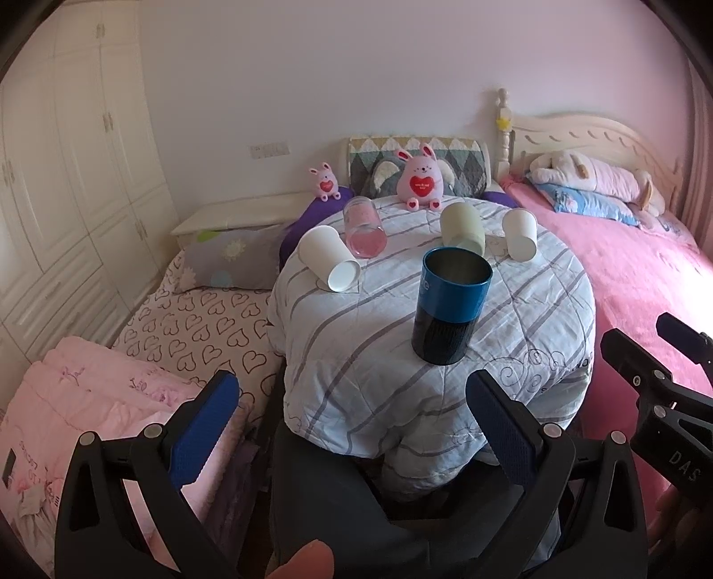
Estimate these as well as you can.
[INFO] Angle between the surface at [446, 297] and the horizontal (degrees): 88
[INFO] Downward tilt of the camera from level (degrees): 38
